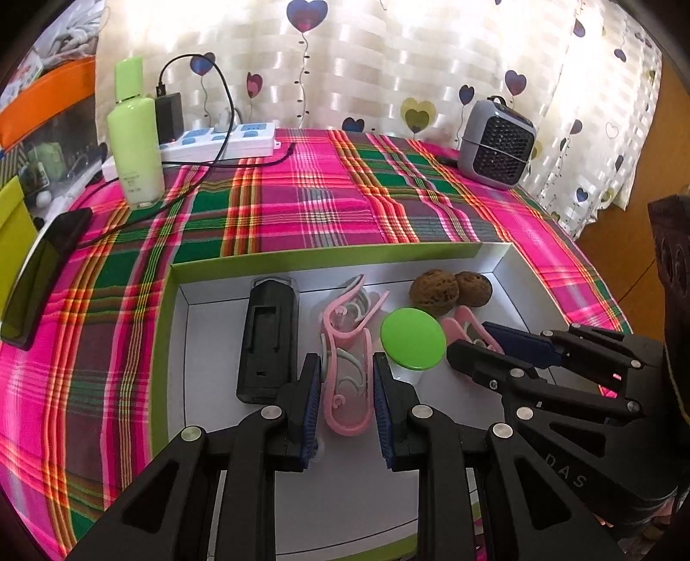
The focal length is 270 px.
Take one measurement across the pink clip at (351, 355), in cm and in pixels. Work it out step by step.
Real size ~ 2.3 cm
Opposite edges: (322, 351), (372, 358)
Apparent size = sqrt((372 - 322)**2 + (358 - 351)**2) = 50 px
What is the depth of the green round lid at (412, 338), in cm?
12.7
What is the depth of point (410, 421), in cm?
7.4
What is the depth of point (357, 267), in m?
0.155
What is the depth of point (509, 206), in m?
0.317
